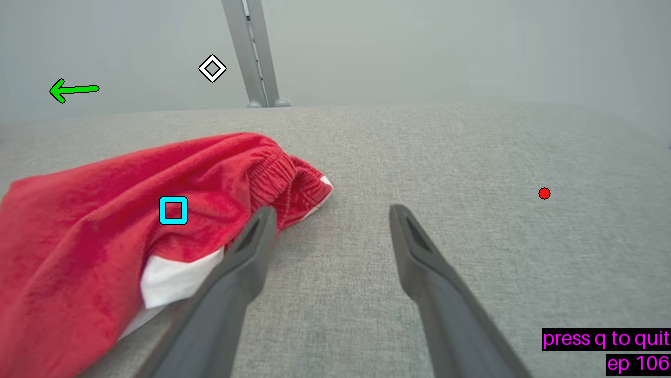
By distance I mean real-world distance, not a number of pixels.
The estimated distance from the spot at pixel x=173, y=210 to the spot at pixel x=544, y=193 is 24.9 centimeters.
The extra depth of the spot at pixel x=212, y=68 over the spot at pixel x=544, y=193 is 40.1 centimeters.
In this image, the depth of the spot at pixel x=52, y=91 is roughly 66.7 centimeters.
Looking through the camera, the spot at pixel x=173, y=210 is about 13.9 centimeters away.
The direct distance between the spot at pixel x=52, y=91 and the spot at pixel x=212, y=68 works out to 44.8 centimeters.
